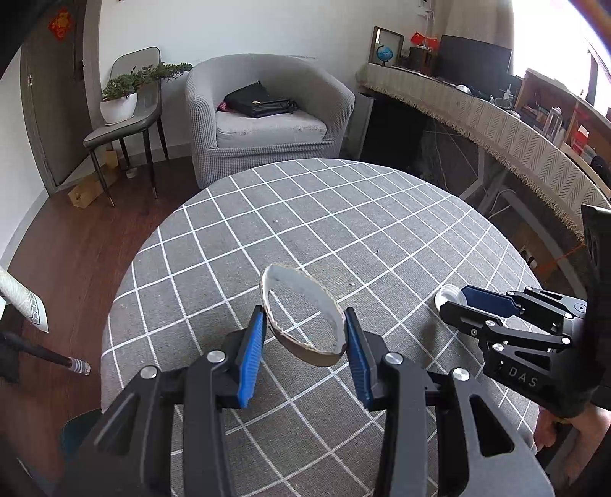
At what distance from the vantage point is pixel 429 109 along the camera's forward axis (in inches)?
32.21

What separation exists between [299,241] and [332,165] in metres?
0.162

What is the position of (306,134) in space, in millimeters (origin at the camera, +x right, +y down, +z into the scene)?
(12, -508, 914)

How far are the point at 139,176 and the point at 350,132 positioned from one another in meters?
1.457

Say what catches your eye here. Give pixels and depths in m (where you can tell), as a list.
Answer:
- potted plant (122, 99)
- cap (445, 294): 0.172 m
- long cloth-covered desk (516, 126)
- grey armchair (270, 132): 0.850 m
- flattened cardboard ring (302, 277)
- grey checked table (306, 214): 0.232 m

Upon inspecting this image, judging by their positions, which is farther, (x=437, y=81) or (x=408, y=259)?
(x=437, y=81)

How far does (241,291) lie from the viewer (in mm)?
167

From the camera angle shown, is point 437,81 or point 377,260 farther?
point 437,81

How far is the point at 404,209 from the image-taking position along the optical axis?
0.263 meters

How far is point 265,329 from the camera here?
11.3 cm

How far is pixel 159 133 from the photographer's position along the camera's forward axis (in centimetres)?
109.9

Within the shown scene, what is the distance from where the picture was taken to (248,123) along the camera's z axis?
85.1cm

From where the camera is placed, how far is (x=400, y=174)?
32.5 cm

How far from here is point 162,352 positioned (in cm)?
12.5

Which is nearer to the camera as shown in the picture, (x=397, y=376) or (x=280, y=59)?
(x=397, y=376)

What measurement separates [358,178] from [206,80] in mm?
892

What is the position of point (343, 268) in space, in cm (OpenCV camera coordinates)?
(3.3, 1.2, 19.2)

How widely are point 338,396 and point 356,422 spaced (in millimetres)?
21
